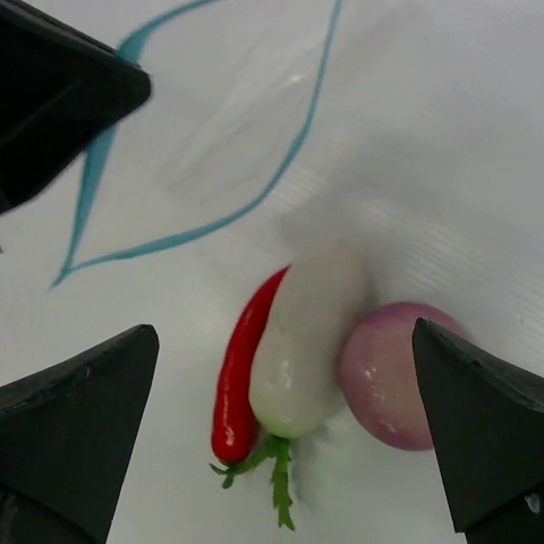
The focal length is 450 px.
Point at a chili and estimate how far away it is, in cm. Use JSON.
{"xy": [243, 363], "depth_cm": 30.6}
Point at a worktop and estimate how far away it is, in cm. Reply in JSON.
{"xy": [524, 136], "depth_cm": 26.5}
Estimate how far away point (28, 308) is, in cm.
42.8
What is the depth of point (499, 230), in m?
0.266
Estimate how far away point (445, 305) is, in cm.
27.6
